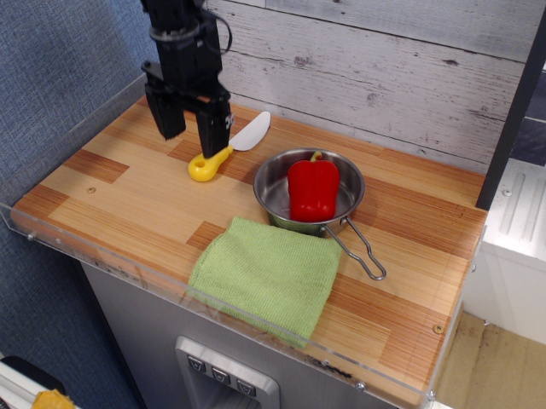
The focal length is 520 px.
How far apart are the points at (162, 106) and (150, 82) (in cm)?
2.5
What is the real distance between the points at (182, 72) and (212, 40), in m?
0.039
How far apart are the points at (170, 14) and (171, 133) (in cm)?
12.6
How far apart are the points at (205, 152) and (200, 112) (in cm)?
4.3
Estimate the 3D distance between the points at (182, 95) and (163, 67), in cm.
3.2
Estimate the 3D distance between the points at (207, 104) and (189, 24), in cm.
6.3
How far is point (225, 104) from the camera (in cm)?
42.1
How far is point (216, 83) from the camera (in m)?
0.430
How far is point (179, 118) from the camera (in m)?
0.492
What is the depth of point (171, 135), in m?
0.491
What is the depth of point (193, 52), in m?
0.417
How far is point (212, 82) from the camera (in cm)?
43.1
